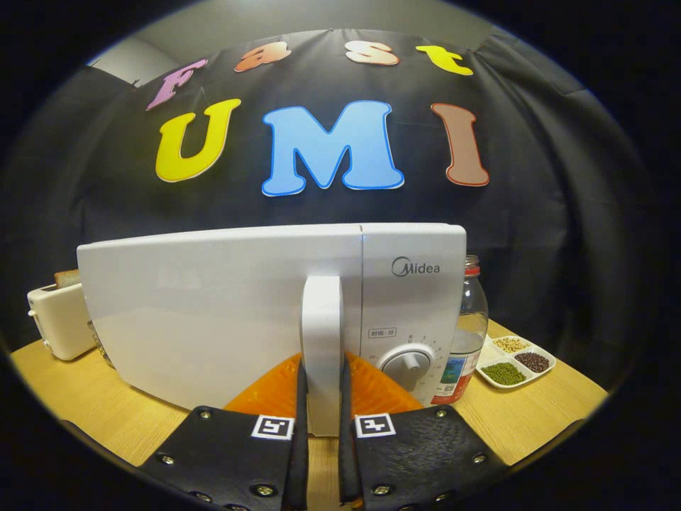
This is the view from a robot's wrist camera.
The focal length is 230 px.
Please report the distance between the lens and the white microwave located at (x=233, y=312). Reply in plain English.
Answer: The depth at the white microwave located at (x=233, y=312) is 13.1 cm.
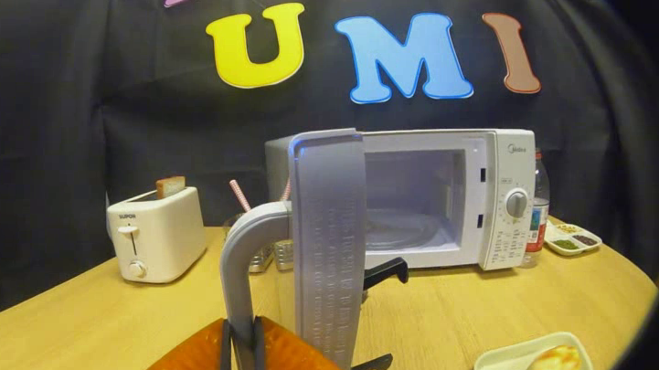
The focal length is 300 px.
Please report the distance between the lens and the white microwave located at (x=500, y=196). Reply in plain English.
Answer: The depth at the white microwave located at (x=500, y=196) is 38.1 cm.
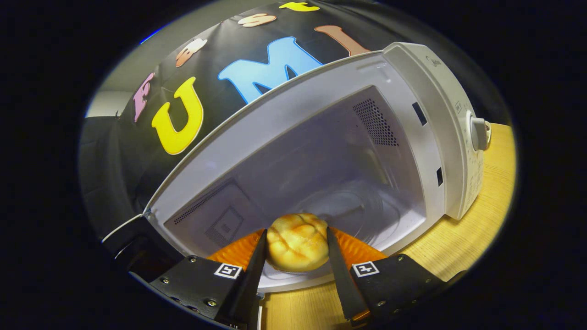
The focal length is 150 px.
Please report the distance between the lens and pixel (x=353, y=71). Reply in plain English.
Answer: The depth at pixel (x=353, y=71) is 8.6 cm.
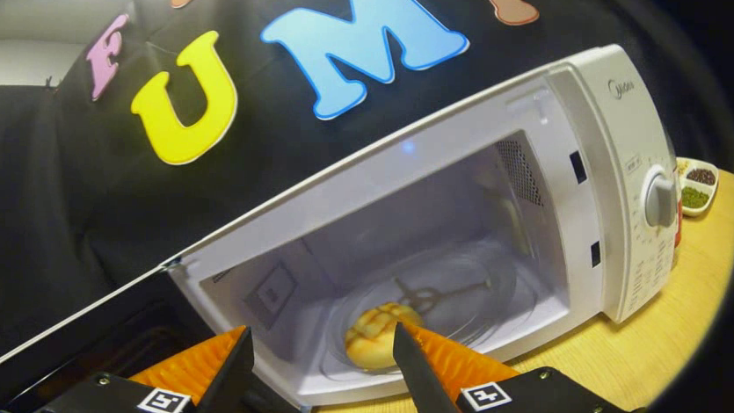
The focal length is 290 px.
Please report the distance between the lens and the bun located at (x=374, y=335). Reply in plain English.
Answer: The depth at the bun located at (x=374, y=335) is 21.5 cm.
